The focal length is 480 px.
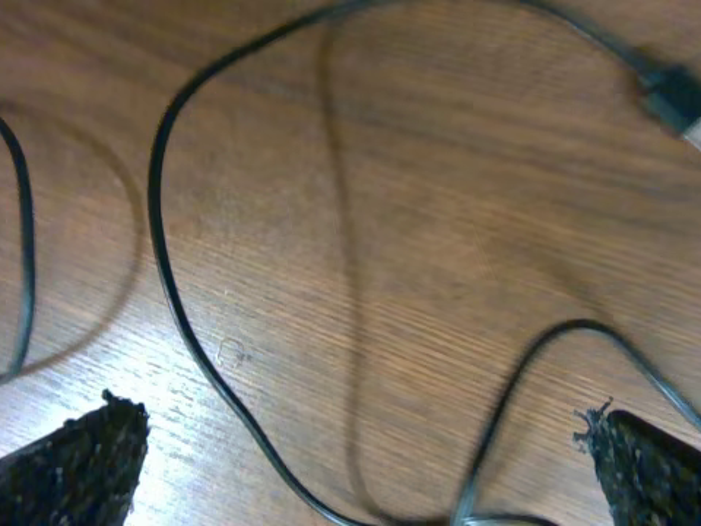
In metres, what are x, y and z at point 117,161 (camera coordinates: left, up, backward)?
(0.094, 0.041, -0.198)

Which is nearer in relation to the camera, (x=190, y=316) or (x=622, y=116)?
(x=622, y=116)

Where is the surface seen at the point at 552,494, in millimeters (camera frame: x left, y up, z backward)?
(-70, -80, -158)

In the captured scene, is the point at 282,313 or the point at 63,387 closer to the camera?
the point at 282,313

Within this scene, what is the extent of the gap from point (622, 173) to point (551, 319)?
0.173 feet

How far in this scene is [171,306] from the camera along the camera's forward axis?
19.4 cm

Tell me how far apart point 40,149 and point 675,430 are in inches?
10.44

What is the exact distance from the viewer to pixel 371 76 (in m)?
0.168

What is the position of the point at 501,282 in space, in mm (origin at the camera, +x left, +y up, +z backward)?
(-52, -7, -159)

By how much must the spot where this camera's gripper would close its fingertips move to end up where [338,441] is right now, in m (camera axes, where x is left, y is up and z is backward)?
(0.010, -0.033, -0.083)

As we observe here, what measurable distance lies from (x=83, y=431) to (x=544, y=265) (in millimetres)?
135

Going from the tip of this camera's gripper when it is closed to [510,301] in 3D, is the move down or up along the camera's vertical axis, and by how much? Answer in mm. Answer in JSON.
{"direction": "up", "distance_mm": 21}

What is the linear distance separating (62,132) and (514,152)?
183mm

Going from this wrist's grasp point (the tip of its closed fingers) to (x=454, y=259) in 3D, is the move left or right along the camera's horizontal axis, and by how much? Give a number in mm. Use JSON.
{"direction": "right", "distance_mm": 31}

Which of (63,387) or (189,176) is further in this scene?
(63,387)

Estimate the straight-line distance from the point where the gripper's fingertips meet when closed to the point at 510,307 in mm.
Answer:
83

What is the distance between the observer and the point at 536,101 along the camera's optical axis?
153 mm

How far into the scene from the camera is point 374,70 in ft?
0.550

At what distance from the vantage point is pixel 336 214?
0.174 m

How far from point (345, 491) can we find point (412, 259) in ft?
0.299

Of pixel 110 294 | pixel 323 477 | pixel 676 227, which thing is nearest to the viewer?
pixel 676 227

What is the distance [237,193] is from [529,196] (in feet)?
0.351

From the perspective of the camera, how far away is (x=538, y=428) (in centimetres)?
15.8

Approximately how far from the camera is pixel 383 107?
6.59 inches

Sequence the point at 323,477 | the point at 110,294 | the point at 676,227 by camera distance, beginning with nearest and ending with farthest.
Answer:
the point at 676,227, the point at 323,477, the point at 110,294

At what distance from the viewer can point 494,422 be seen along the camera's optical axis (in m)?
0.162

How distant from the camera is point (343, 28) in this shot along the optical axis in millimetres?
170
